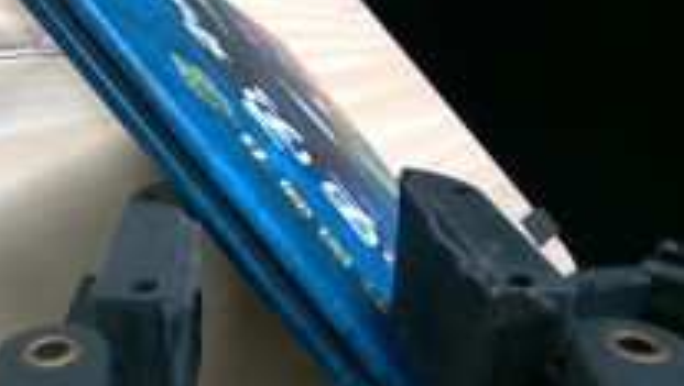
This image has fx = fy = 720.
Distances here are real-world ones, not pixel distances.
- how far apart point (x=464, y=331) and point (x=80, y=268)
A rough figure will do.
- 16 cm
- nearer the camera? point (x=596, y=41) or point (x=464, y=331)
- Point (x=464, y=331)
- Tell me the distance from the viewpoint to point (x=80, y=268). A rough figure will do.
- 21 cm
- Estimate how far point (x=484, y=216) lies from point (x=14, y=156) in the physical scene. A rough figure will do.
- 18 cm
